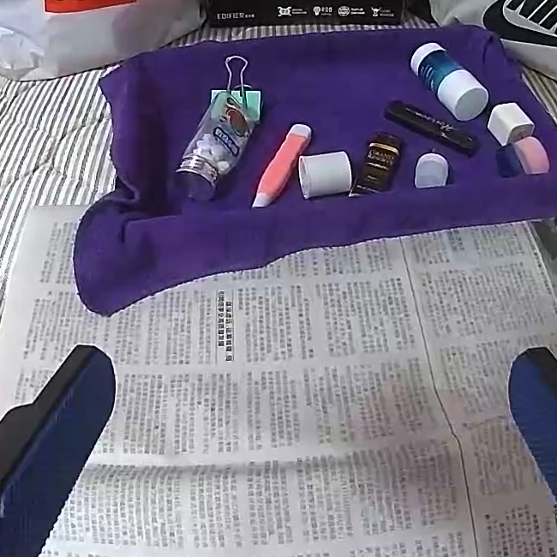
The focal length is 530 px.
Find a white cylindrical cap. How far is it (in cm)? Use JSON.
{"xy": [326, 175], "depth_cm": 35.4}
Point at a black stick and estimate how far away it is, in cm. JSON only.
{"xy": [433, 126], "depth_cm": 40.8}
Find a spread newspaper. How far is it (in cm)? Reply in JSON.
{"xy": [321, 436], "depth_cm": 25.8}
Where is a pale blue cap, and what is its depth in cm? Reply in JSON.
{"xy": [433, 170], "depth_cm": 36.4}
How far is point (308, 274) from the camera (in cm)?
33.4
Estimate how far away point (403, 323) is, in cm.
30.9
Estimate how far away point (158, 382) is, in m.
0.279
